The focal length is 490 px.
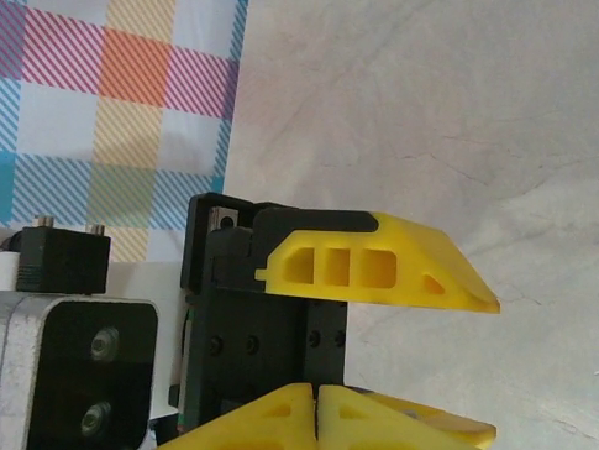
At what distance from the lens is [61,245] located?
112mm

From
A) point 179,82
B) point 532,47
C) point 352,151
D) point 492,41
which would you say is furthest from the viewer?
point 179,82

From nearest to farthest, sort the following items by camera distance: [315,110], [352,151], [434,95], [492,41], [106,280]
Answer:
[106,280] → [492,41] → [434,95] → [352,151] → [315,110]

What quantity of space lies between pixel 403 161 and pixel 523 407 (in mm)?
196

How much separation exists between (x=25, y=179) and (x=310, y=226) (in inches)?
23.26

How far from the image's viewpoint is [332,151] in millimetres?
467

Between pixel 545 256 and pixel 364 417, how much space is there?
247 mm

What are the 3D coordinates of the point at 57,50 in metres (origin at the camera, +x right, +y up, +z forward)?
(-0.301, 0.218, 0.607)

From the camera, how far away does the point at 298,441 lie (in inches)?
2.74

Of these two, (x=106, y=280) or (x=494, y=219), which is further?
(x=494, y=219)

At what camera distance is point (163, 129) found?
693 mm

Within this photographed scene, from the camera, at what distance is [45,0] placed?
59.1 cm

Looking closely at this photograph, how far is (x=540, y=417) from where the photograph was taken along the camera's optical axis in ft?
0.92

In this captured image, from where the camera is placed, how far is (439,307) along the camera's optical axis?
12.1 centimetres

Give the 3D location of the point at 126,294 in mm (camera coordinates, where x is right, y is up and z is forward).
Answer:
(-49, -20, 139)

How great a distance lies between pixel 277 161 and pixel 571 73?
1.101 feet

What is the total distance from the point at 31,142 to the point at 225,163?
263 millimetres

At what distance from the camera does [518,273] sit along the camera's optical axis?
29.7 centimetres

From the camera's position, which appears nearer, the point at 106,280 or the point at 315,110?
the point at 106,280

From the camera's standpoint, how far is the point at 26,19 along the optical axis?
0.58 m

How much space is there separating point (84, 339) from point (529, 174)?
27.1 centimetres

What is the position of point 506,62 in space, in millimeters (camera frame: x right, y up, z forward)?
(135, 106, 313)

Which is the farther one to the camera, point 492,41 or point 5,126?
point 5,126
